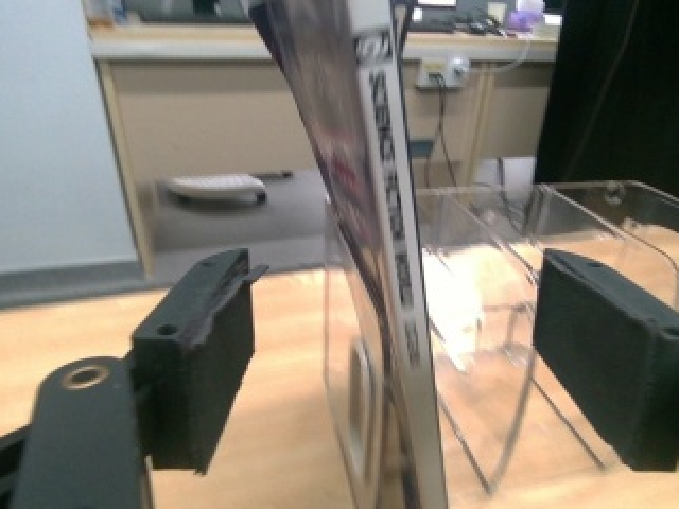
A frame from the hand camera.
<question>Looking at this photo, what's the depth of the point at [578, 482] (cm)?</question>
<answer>Approx. 27.7 cm</answer>
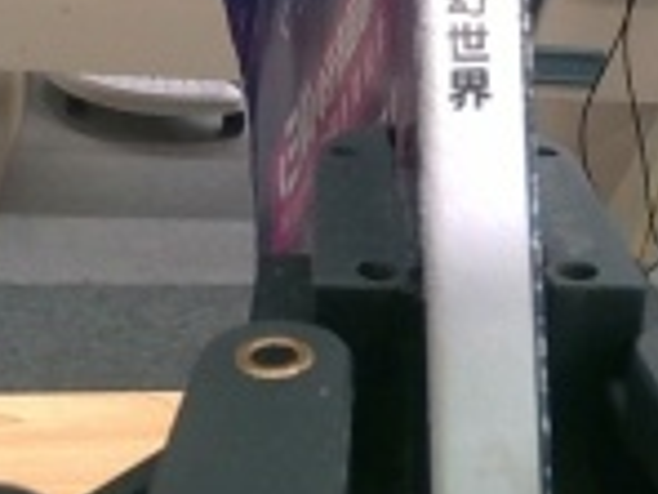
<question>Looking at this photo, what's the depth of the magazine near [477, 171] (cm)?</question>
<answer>Approx. 7.0 cm</answer>
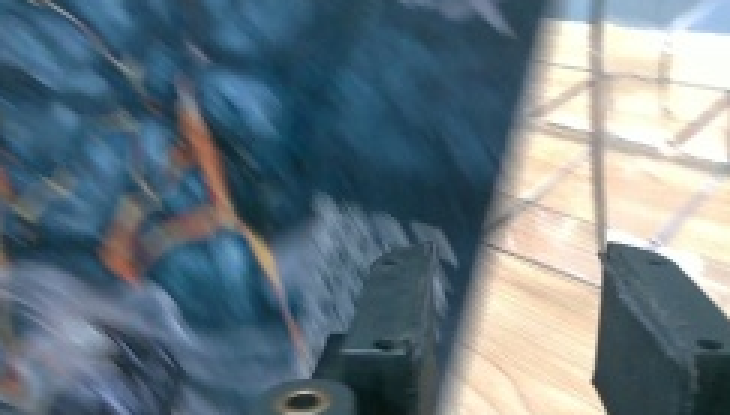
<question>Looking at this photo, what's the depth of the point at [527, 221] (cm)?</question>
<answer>Approx. 34.1 cm</answer>
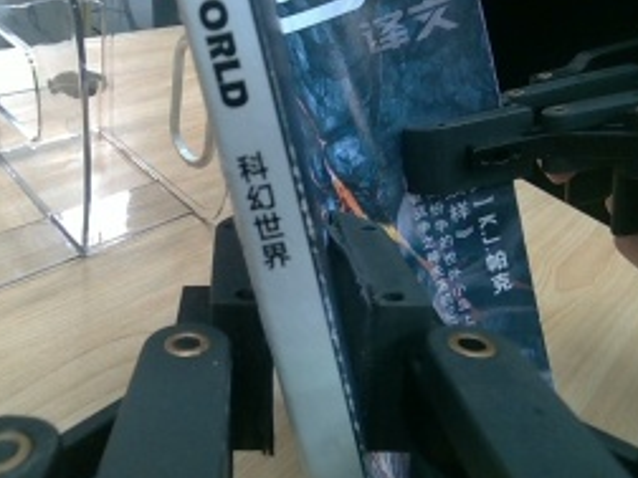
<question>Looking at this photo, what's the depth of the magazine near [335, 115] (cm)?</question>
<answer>Approx. 16.9 cm</answer>
